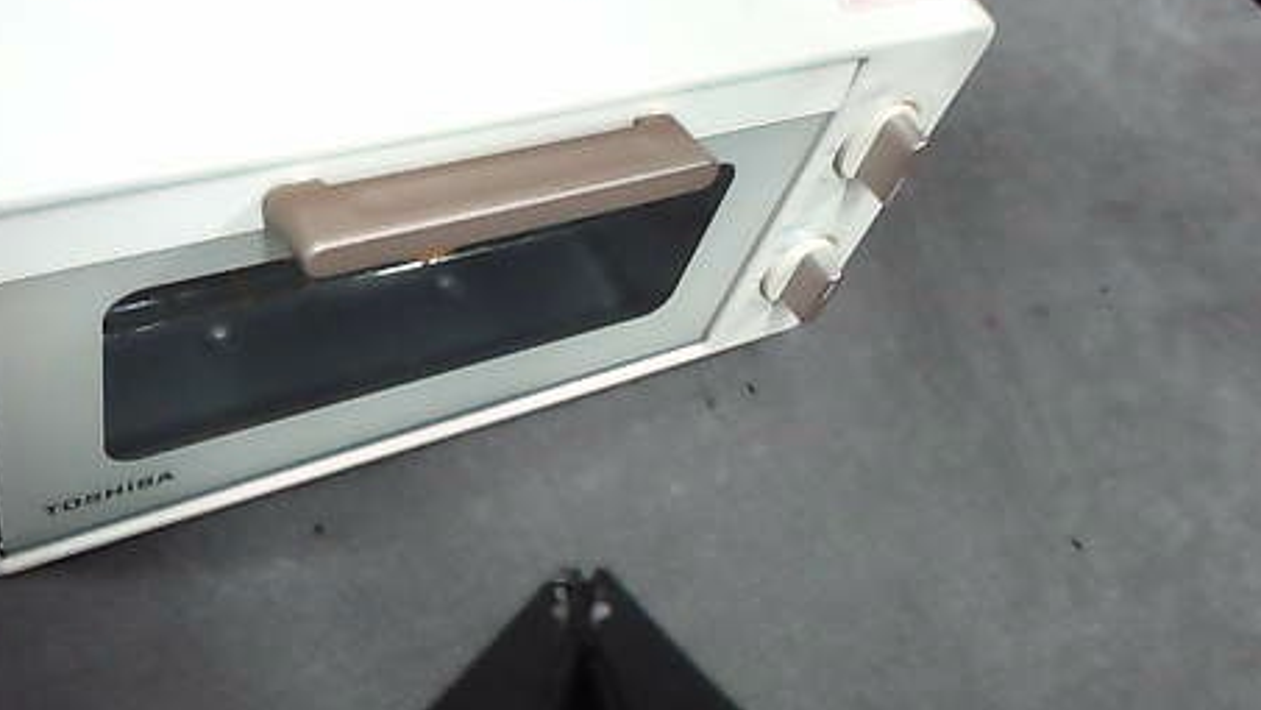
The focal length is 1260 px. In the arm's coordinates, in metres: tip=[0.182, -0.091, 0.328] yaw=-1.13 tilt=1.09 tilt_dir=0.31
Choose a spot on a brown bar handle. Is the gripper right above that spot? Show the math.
Brown bar handle: at (432, 210)
Spot straight below the gripper: below the picture
Gap right in the picture ≈ -0.011 m
Gap up in the picture ≈ 0.189 m
Picture right, in the arm's axes = (cos(yaw), sin(yaw)) = (cos(-1.13), sin(-1.13)) = (0.427, -0.904)
Picture up, in the arm's axes = (-sin(yaw), cos(yaw)) = (0.904, 0.427)
Move = gap right × picture right + gap up × picture up = -0.011 × (0.427, -0.904) + 0.189 × (0.904, 0.427) = (0.166, 0.091) m
Goal = tip + move = (0.182, -0.091) + (0.166, 0.091) = (0.348, 0.000) m
Length of the move = √(0.166² + 0.091²) = 0.189 m
Lined up (within 0.02 m)? 0.189 ≥ 0.02, so no
